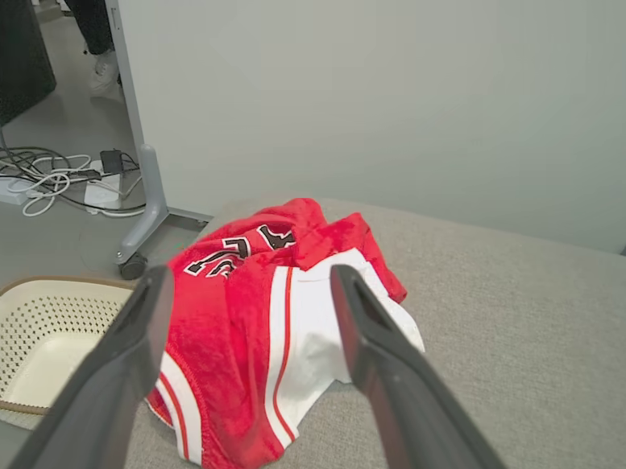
Input: What distance separates the spot at <404, 379> from the camera in inches? Round it. Number only.
Output: 3
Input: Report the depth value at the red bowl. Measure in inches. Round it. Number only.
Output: red bowl not visible
Input: How much is the distance from the spot at <242, 237> to the spot at <339, 175> in inches? Round it. Number only.
Output: 20
Input: Guess how far the partition leg is from the lens. Measure in inches. Round it. Number only.
Output: 34
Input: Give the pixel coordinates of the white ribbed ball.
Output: not in the image
